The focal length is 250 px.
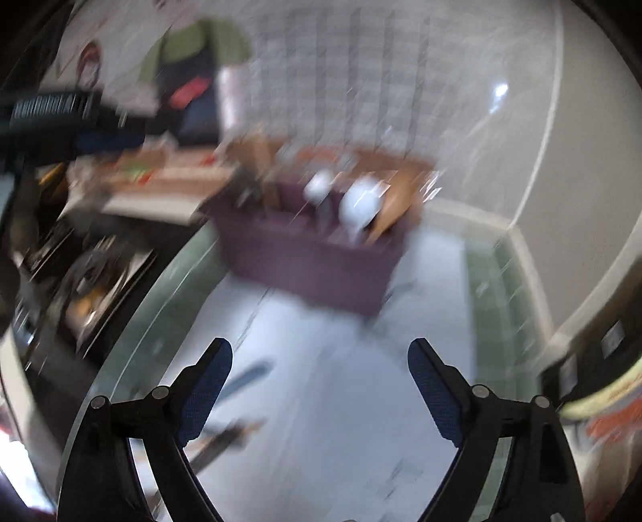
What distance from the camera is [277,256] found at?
0.216 m

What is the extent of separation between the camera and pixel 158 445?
0.044 meters

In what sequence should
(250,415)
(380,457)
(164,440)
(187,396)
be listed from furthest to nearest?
(250,415) → (380,457) → (187,396) → (164,440)

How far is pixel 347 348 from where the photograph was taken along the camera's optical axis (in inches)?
8.97

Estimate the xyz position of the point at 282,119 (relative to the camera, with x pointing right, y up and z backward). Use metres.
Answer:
(-0.052, 0.216, -0.296)

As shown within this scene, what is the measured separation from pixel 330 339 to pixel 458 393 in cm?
17.4

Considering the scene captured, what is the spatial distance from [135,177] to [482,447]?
0.693m

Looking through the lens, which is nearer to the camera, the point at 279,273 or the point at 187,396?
the point at 187,396

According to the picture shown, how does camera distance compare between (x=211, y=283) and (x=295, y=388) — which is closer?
(x=295, y=388)

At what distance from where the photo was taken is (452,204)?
309mm

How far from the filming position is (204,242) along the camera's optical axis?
32.8cm

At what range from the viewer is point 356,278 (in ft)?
0.657

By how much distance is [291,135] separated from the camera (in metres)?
0.312

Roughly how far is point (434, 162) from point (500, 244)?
0.158m

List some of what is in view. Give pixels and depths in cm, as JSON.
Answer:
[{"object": "holder", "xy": [309, 257], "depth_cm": 20.0}]

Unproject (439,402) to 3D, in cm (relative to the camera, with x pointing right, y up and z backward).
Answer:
(4.4, -4.7, -7.4)

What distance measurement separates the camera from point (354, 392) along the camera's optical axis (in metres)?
0.198

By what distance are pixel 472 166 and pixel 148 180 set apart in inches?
24.56
